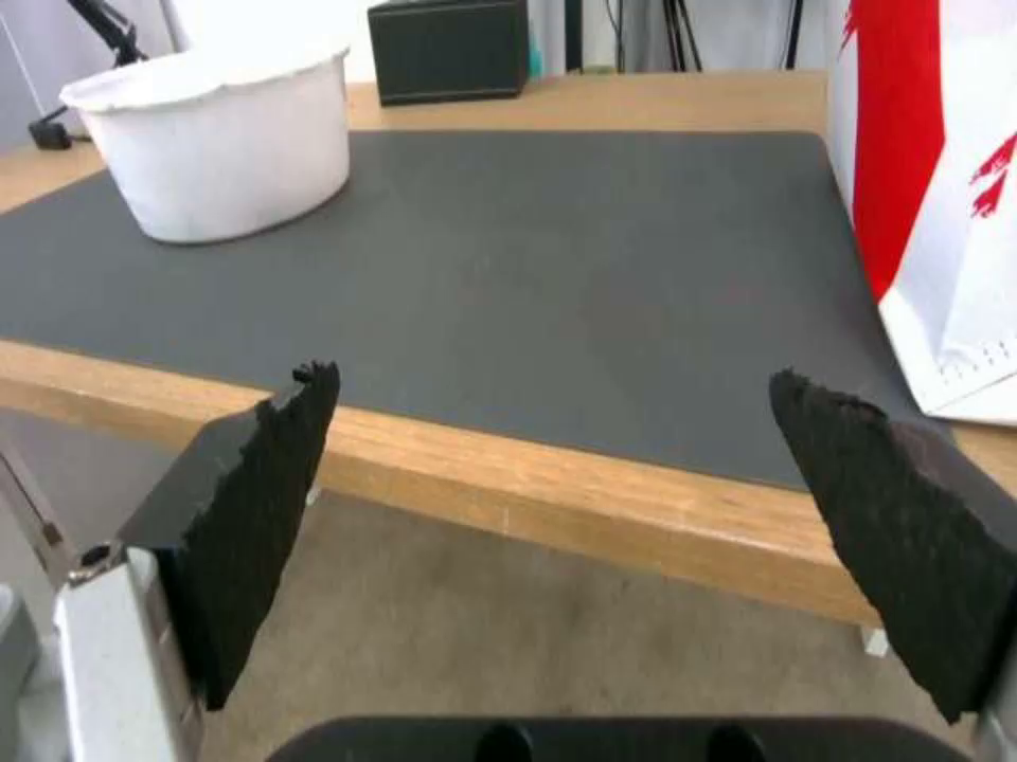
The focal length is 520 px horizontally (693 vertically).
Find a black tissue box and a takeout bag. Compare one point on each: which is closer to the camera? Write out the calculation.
Black tissue box: pixel (440, 49), depth ≈ 69.7 cm
Takeout bag: pixel (923, 70), depth ≈ 22.2 cm
Depths: 22.2 < 69.7
Answer: takeout bag
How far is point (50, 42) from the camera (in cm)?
102.9
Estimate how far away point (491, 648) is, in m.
1.069
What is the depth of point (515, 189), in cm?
49.8
